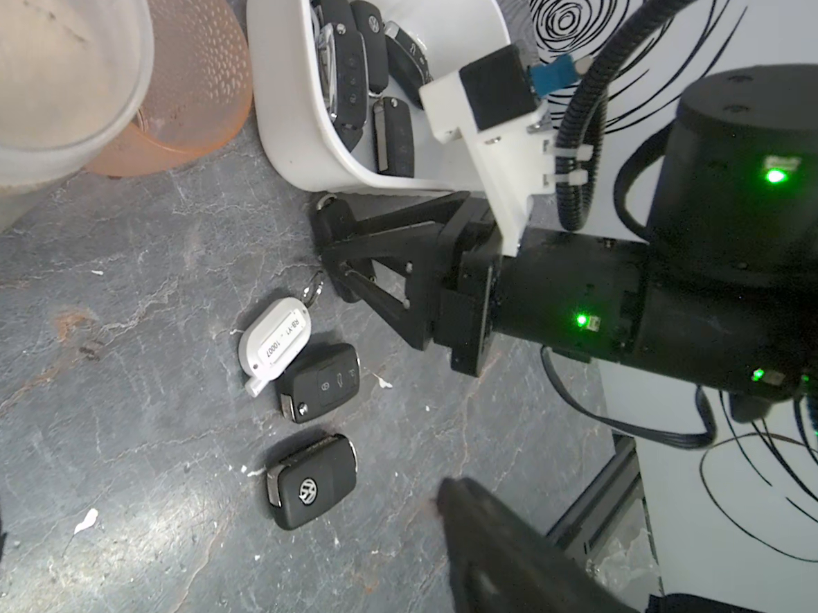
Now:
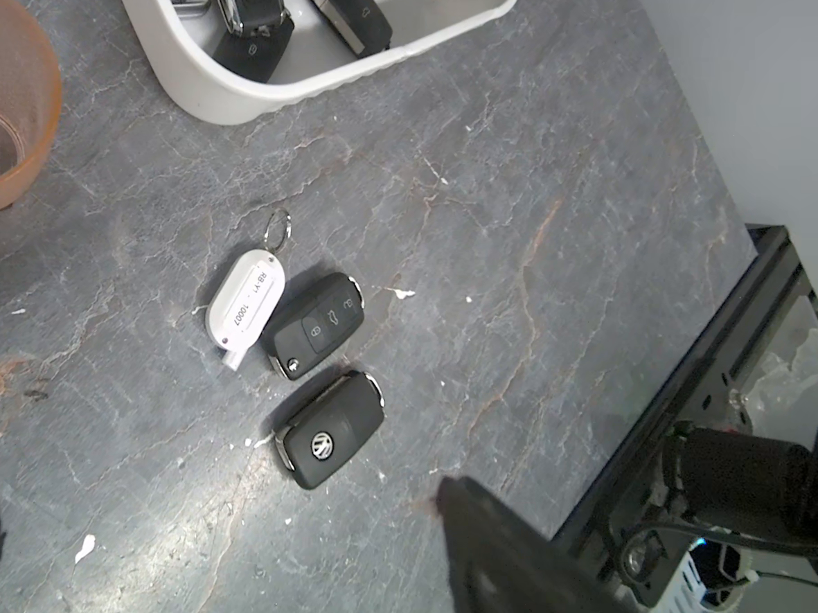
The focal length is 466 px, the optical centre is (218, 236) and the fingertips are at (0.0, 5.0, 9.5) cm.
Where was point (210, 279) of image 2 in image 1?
[251, 309]
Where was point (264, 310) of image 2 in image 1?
[290, 352]
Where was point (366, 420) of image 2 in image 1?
[345, 480]
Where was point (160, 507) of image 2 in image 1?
[159, 504]
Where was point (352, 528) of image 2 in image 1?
[304, 584]
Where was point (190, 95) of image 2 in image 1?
[286, 150]
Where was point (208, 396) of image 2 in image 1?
[223, 413]
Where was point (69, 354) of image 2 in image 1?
[126, 329]
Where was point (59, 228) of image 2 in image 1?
[150, 214]
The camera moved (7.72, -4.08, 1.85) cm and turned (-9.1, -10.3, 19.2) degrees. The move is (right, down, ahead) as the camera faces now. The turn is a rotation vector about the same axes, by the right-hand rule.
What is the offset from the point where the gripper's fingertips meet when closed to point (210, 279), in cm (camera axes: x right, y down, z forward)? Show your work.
Match in image 1: (251, 309)
Lens distortion: small
With the camera's turn undone = (251, 309) rotated by (9.1, 10.3, -19.2) degrees = (346, 207)
Parallax in x = 346 - 210 = 136 px
Pixels from centre = 346 - 218 = 128 px
Depth = (focal length * move right - pixels from centre * move ahead) / parallax = (466 * 7.72 - 128 * 1.85) / 136 = (3597.52 - 236.8) / 136 = 3360.72 / 136 = 24.7 cm
Right of the camera: about -0.4 cm
Down from the camera: about 2.1 cm
Offset = (right, down, depth) - fingertips = (-0.4, 2.1, 24.7) - (0.0, 5.0, 9.5) = (-0.4, -2.9, 15.2) cm
Between the fingers? no
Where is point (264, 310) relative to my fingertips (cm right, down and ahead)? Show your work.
Match in image 1: (290, 352)
Lens distortion: small
With the camera's turn undone = (290, 352) rotated by (9.1, 10.3, -19.2) degrees = (399, 236)
Parallax in x = 399 - 264 = 135 px
Pixels from centre = 399 - 218 = 181 px
Depth = (focal length * move right - pixels from centre * move ahead) / parallax = (466 * 7.72 - 181 * 1.85) / 135 = (3597.52 - 334.85) / 135 = 3262.67 / 135 = 24.2 cm
Right of the camera: about 2.4 cm
Down from the camera: about 3.6 cm
Offset = (right, down, depth) - fingertips = (2.4, 3.6, 24.2) - (0.0, 5.0, 9.5) = (2.4, -1.4, 14.7) cm
Between the fingers? no
